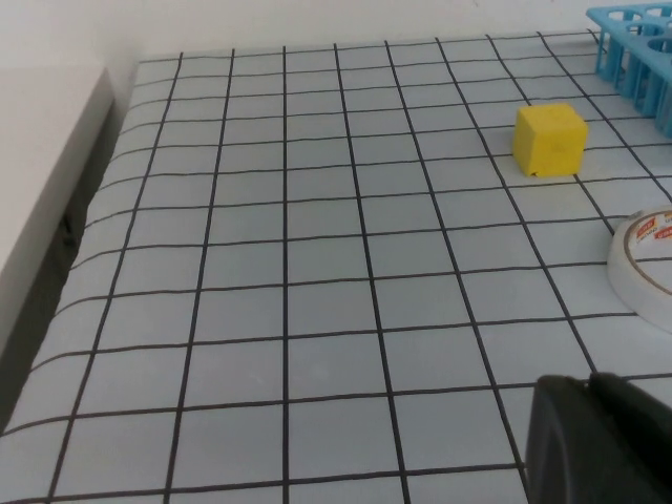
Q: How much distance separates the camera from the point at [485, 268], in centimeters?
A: 39.3 cm.
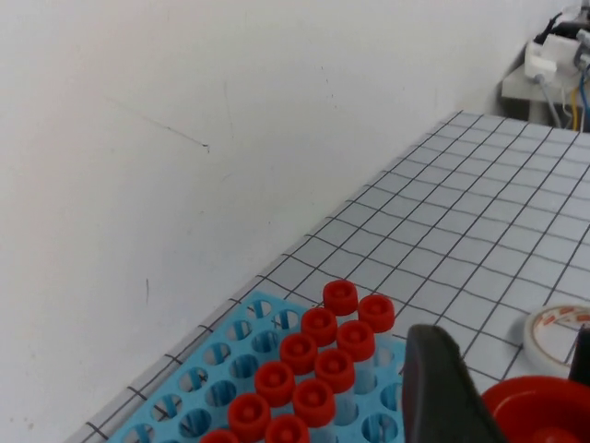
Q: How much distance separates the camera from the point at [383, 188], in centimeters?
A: 84.1 cm.
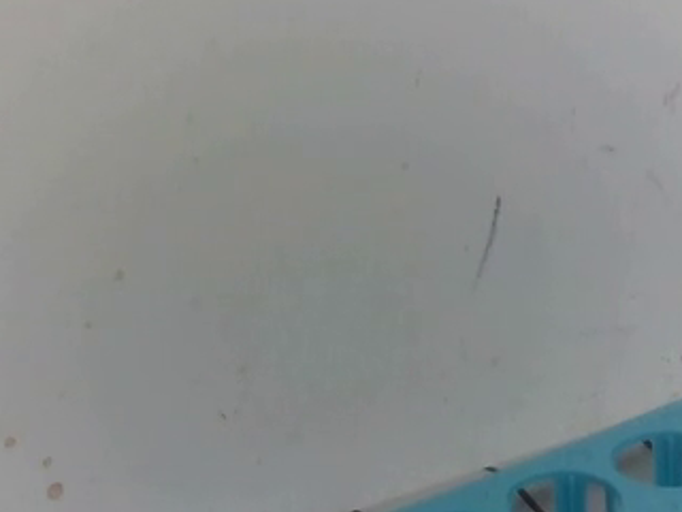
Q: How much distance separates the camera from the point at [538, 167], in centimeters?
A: 39.7 cm.
